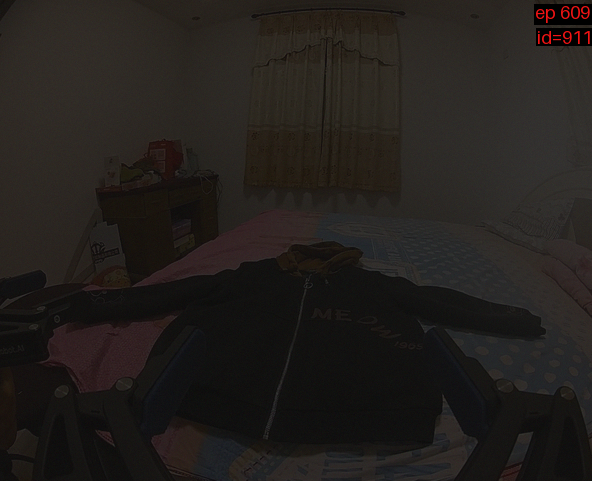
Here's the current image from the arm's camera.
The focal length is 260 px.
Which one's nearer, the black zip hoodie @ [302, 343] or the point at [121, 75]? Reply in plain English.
In the comparison between the black zip hoodie @ [302, 343] and the point at [121, 75], the closer to the camera is the black zip hoodie @ [302, 343].
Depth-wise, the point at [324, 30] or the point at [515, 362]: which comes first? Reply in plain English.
Comparing the point at [324, 30] with the point at [515, 362], the nearer to the camera is the point at [515, 362].
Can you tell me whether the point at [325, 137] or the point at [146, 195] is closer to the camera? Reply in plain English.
Of the point at [146, 195] and the point at [325, 137], the one nearer the lens is the point at [146, 195].
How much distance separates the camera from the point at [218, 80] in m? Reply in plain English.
The distance from the camera to the point at [218, 80] is 2.30 m.
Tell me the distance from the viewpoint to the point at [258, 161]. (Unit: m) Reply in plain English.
In camera coordinates, the point at [258, 161] has a depth of 2.41 m.
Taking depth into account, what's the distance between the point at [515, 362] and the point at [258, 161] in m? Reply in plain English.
The point at [515, 362] and the point at [258, 161] are 2.42 m apart.
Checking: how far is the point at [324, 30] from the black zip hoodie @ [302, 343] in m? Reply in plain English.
distance from the point at [324, 30] to the black zip hoodie @ [302, 343] is roughly 2.65 m
